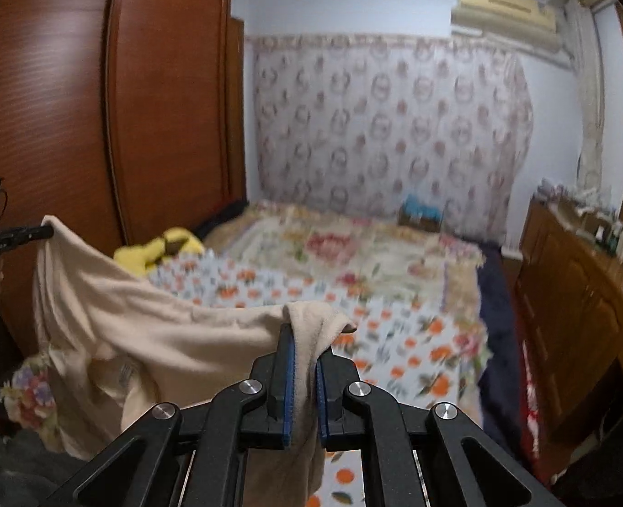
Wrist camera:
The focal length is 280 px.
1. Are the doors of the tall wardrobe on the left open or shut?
The wardrobe doors are shut.
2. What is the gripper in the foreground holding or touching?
The gripper is holding a soft beige cloth or garment.
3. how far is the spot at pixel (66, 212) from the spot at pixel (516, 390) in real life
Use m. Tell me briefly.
1.57 metres
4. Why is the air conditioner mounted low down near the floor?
It isn't near the floor; the air conditioner is mounted high on the wall.
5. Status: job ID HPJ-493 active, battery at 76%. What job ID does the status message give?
The job ID is HPJ-493.
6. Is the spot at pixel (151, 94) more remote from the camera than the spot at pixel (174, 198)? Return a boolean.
False
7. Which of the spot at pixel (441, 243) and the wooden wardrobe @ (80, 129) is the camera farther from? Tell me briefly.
The spot at pixel (441, 243), I'd say.
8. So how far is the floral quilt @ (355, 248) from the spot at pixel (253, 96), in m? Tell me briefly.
Close to 1.77 metres.
